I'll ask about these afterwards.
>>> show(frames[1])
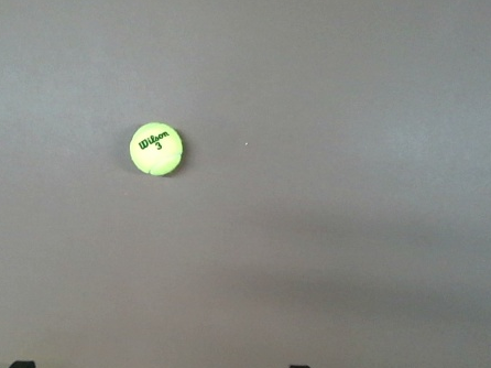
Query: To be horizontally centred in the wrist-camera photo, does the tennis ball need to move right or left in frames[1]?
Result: right
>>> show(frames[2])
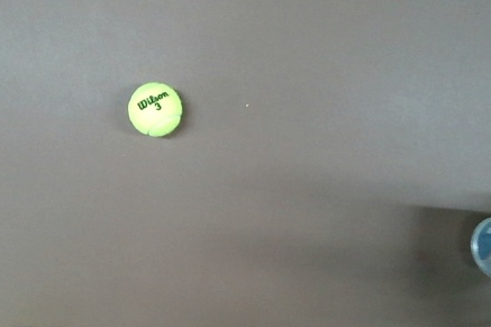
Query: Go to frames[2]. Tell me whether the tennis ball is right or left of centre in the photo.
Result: left
